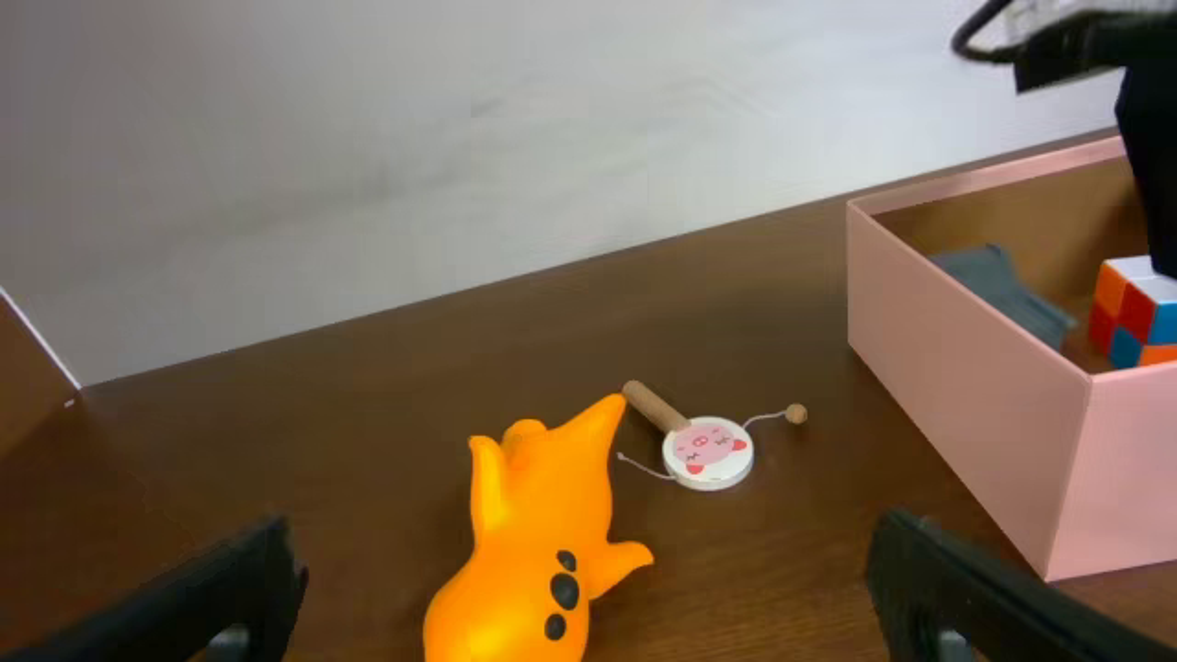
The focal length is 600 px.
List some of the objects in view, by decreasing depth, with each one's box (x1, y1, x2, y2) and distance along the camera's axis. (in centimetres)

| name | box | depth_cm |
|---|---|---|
| rattle drum toy | [622, 381, 806, 491] | 33.0 |
| colorful puzzle cube | [1089, 256, 1177, 368] | 30.5 |
| orange ghost toy | [423, 395, 653, 662] | 26.0 |
| pink box | [848, 138, 1177, 581] | 21.0 |

